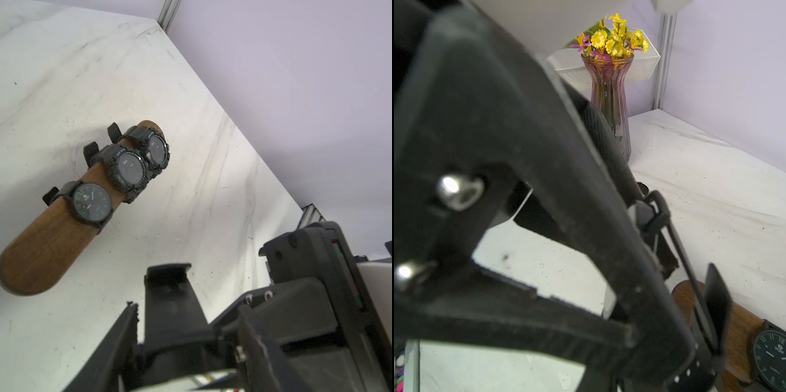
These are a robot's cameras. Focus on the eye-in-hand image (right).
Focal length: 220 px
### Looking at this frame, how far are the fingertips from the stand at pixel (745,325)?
16.5 cm.

